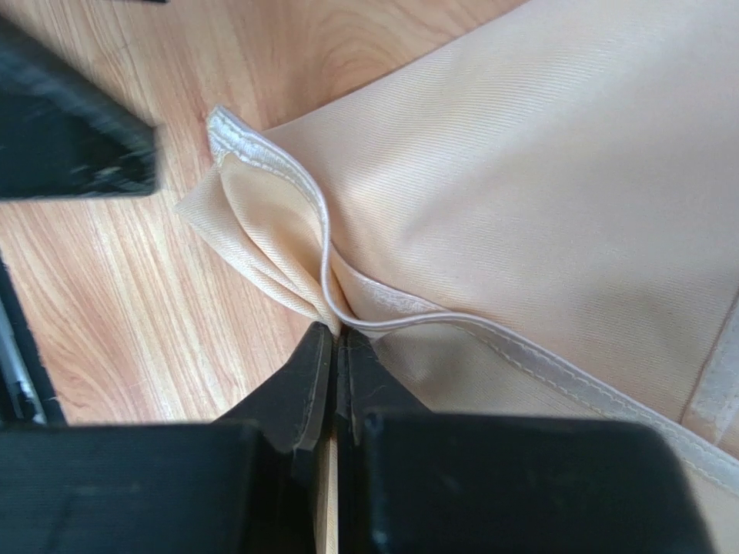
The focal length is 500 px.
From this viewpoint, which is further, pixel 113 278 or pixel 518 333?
pixel 113 278

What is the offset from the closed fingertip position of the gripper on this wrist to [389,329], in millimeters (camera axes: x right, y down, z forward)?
(17, -2, -11)

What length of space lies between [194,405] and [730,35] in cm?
18.7

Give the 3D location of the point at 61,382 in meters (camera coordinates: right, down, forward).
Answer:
(-0.129, 0.044, 0.198)

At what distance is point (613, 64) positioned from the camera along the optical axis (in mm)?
119

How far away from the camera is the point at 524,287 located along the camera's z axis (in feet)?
0.44

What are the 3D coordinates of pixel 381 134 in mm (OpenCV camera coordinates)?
(3, -38, 133)

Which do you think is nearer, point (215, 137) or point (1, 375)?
point (215, 137)

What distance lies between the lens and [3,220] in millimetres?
190

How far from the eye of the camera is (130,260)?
175 mm

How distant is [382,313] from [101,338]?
120 mm

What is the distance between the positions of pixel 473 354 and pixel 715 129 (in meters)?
0.08

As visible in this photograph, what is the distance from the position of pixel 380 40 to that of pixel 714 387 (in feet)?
0.41

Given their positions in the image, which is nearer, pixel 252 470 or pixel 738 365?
pixel 252 470

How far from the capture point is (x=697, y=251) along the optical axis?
0.12 meters

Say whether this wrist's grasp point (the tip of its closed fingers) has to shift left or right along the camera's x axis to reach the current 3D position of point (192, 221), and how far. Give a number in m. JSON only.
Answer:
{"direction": "left", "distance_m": 0.040}

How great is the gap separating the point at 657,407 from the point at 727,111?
2.86 inches

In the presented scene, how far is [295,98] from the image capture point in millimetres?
145

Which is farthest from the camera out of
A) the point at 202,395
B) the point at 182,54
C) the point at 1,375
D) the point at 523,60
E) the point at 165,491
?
the point at 1,375

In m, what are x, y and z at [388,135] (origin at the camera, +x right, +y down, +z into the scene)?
(0.005, -0.038, 0.132)

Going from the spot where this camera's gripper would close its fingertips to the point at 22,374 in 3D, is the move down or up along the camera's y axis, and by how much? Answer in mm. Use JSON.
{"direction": "down", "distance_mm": 28}

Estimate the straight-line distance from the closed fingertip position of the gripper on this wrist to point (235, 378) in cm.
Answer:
4.6

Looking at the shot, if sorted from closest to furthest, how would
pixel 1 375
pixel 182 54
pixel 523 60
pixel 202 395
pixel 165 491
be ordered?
pixel 165 491, pixel 523 60, pixel 182 54, pixel 202 395, pixel 1 375

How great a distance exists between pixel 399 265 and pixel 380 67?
5.5 centimetres

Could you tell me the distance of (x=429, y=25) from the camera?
0.430ft

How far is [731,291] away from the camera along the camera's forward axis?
12.4 centimetres

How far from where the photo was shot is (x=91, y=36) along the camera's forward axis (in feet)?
0.53
